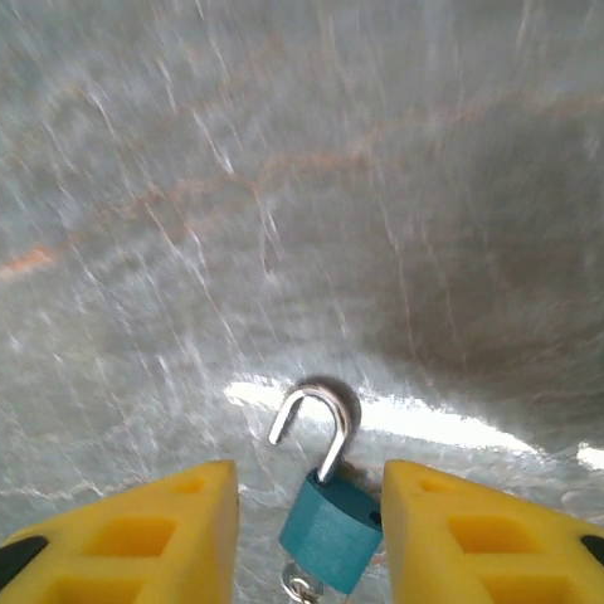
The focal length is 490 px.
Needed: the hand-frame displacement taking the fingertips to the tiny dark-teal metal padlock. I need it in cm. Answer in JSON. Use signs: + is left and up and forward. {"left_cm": -0.5, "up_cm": -3.6, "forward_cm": 1.7}
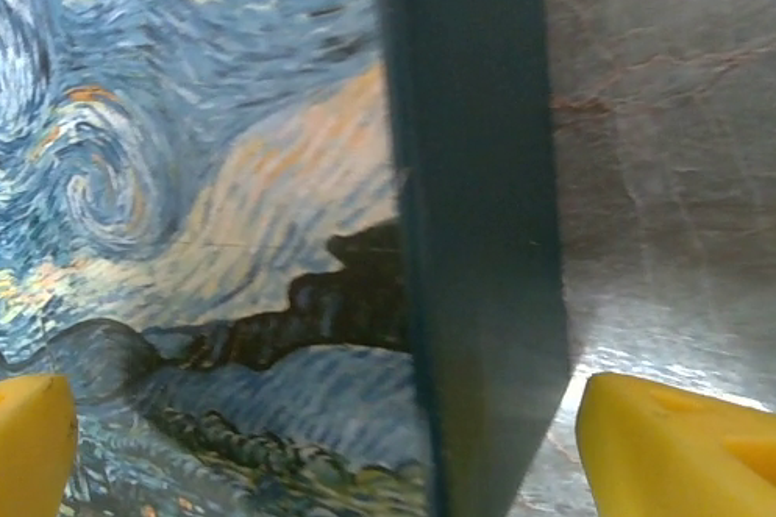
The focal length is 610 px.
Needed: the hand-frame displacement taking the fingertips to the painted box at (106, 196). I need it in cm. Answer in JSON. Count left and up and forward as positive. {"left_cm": 3.4, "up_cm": 2.7, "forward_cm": 1.6}
